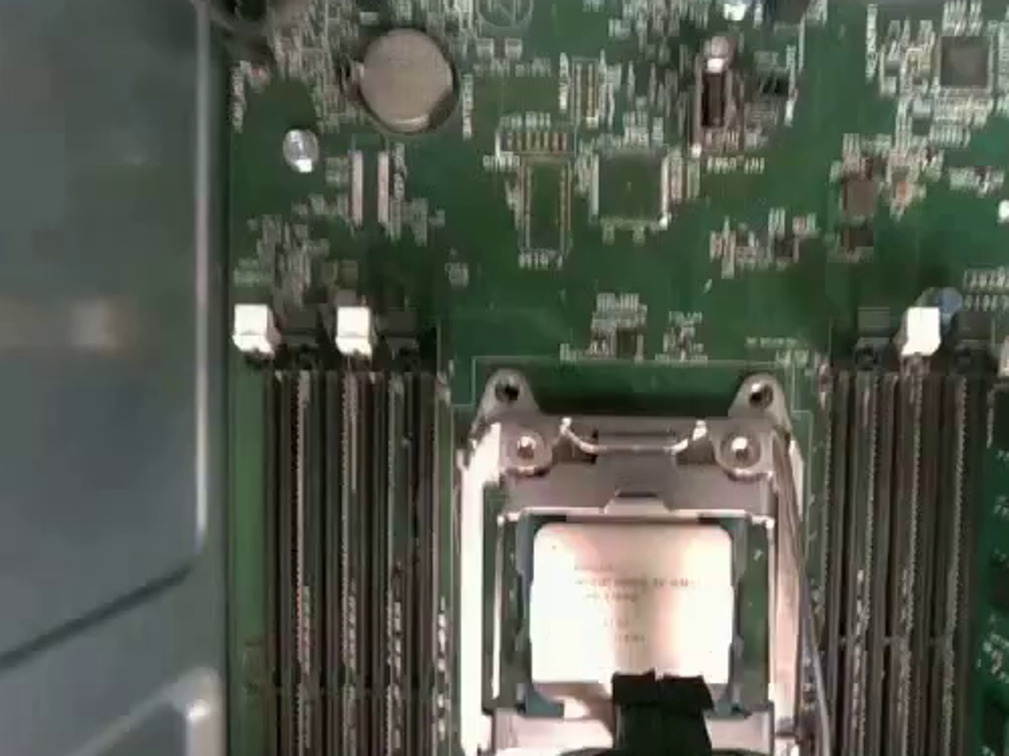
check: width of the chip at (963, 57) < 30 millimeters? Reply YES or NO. YES.
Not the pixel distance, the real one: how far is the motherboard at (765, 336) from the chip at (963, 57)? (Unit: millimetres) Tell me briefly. About 86 millimeters.
